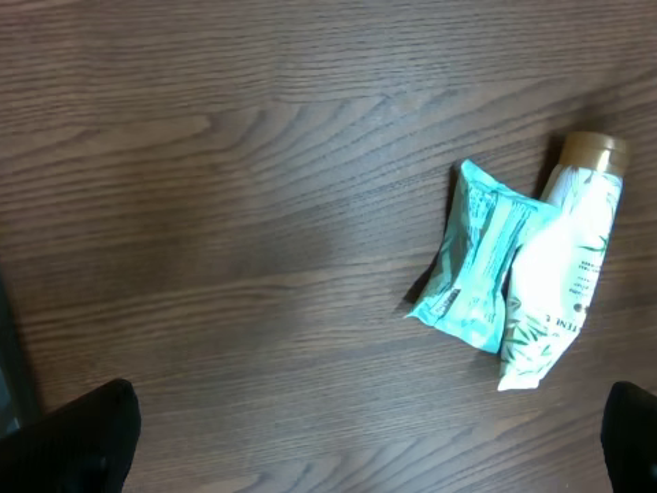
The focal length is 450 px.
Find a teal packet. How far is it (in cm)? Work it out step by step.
Pixel: (494, 218)
Opposite edges: (448, 333), (508, 189)
Apparent size = √((508 − 448)² + (333 − 189)²) = 156 px
Real size ≈ 11.7 cm
Distance from the camera = focal length × real size ÷ apparent size = 450 × 11.7 ÷ 156 = 33.8 cm
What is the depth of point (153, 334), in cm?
33.7
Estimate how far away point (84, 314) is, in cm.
32.7
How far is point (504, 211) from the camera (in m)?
0.323
